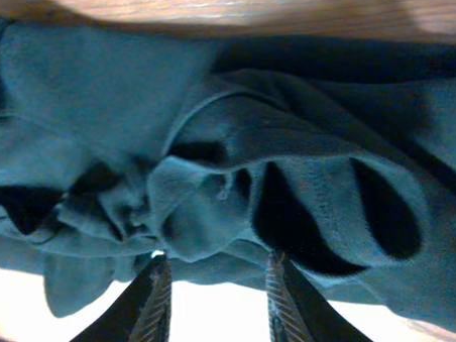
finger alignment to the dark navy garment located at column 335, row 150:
right 41 mm, up 27 mm
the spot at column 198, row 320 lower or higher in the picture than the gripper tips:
lower
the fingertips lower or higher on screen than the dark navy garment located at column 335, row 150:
lower
